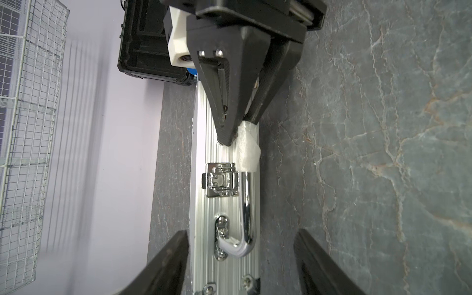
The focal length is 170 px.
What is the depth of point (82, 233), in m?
0.500
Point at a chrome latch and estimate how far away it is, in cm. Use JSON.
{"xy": [220, 177], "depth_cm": 14.6}
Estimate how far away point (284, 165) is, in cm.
26.0
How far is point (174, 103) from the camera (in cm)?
54.4
